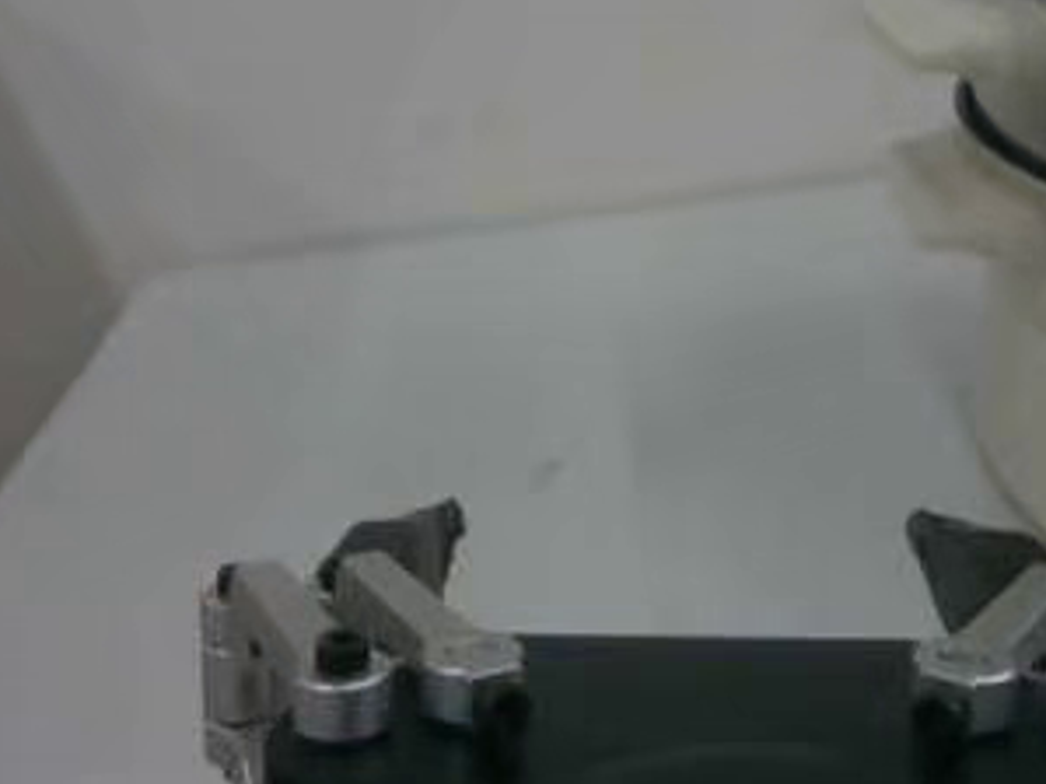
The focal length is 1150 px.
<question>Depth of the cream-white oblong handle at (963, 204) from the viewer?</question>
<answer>37.8 centimeters</answer>
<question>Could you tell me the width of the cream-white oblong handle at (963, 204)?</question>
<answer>3.2 centimeters</answer>
